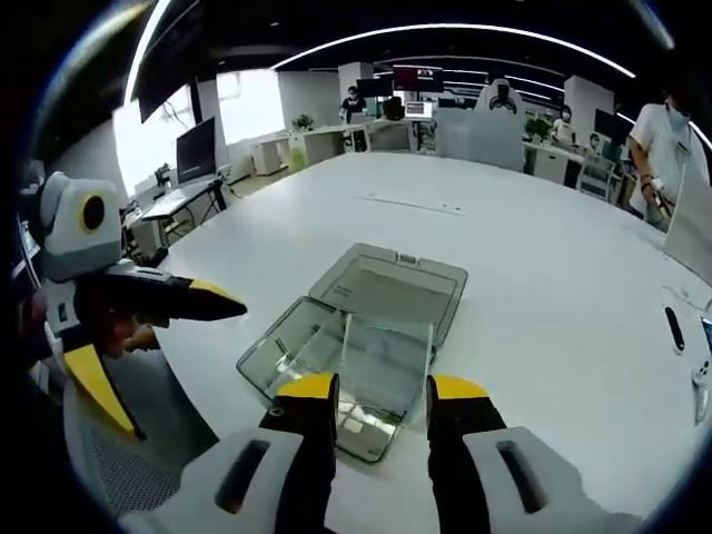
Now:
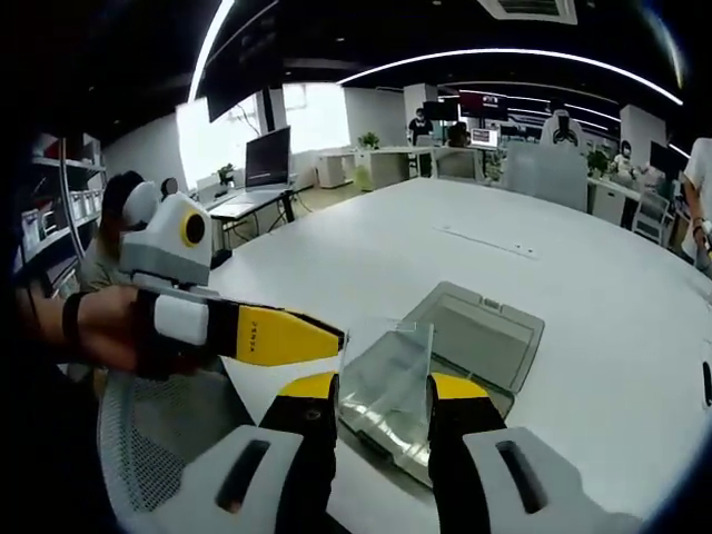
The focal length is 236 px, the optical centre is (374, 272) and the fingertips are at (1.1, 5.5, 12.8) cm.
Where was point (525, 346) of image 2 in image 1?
[448, 298]
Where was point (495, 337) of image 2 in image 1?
[415, 292]
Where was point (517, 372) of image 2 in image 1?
[440, 324]
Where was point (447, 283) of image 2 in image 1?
[361, 244]
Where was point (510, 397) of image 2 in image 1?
[431, 350]
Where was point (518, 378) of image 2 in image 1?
[441, 330]
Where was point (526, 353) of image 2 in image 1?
[449, 304]
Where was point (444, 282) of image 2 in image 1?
[358, 243]
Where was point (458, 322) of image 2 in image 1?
[376, 281]
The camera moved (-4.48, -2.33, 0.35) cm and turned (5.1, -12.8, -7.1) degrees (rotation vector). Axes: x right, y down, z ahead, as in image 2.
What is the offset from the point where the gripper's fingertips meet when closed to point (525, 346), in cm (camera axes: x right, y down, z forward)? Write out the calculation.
Match in image 1: (448, 298)
Lens distortion: too large to triangulate
Depth by eye ≈ 22.6 cm
Right of the camera ≈ 17.9 cm
Down from the camera ≈ 8.8 cm
From the fingertips = (right, down, depth) − fingertips = (17.9, 8.8, 22.6) − (1.1, 5.5, 12.8) = (16.8, 3.3, 9.8) cm
Would closing now pinch that exact spot? no
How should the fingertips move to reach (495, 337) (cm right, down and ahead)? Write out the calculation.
Match in image 1: (415, 292)
Lens distortion: too large to triangulate
Depth by eye ≈ 25.3 cm
Right of the camera ≈ 14.9 cm
Down from the camera ≈ 8.0 cm
From the fingertips = (right, down, depth) − fingertips = (14.9, 8.0, 25.3) − (1.1, 5.5, 12.8) = (13.8, 2.5, 12.5) cm
Would closing now pinch that exact spot? no
